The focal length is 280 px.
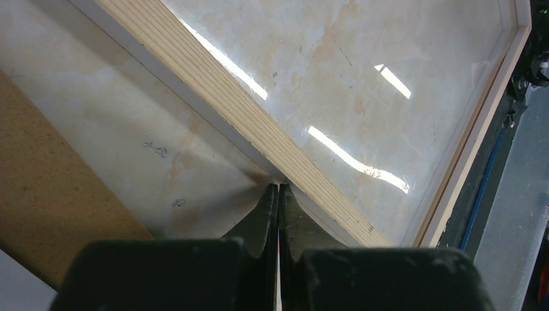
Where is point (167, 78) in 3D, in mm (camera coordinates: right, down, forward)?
(-44, -30, 110)

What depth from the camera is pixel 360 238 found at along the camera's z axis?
18.7cm

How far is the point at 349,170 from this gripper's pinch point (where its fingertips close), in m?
0.067

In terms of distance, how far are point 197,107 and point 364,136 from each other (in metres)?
0.123

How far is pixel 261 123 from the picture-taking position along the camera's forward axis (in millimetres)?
131

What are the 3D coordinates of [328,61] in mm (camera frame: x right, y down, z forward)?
(29, -56, 166)

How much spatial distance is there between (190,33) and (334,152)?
11.1 centimetres

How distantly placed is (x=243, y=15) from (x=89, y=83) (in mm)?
71

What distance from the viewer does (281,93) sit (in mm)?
148

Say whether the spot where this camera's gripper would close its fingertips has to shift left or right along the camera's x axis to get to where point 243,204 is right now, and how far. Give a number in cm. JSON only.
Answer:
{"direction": "left", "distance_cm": 1.9}

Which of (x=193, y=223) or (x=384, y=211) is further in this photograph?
(x=384, y=211)

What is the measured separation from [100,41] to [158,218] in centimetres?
7.1

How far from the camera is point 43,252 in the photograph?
95 mm

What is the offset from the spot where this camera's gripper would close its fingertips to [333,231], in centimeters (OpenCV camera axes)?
(3.6, 3.1, 3.6)

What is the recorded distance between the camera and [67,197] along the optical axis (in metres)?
0.097

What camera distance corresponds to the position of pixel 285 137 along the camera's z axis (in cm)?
14.2

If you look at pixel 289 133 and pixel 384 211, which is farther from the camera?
pixel 384 211

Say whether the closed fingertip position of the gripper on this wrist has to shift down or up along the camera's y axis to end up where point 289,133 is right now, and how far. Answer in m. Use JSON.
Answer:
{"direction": "up", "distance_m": 0.031}

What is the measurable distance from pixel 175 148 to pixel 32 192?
4.9cm

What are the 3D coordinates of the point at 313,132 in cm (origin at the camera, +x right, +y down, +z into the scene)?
(2.0, -1.4, 16.7)

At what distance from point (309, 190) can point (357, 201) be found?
6.5 centimetres

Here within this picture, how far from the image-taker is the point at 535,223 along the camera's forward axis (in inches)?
22.93

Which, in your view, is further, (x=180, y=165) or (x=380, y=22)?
(x=380, y=22)

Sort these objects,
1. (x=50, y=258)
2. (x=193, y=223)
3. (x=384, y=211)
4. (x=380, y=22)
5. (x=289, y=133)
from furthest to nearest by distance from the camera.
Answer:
(x=384, y=211) → (x=380, y=22) → (x=289, y=133) → (x=193, y=223) → (x=50, y=258)

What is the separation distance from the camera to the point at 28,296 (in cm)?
9.4

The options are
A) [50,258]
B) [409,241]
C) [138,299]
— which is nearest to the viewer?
[138,299]

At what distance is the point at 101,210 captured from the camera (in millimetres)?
105
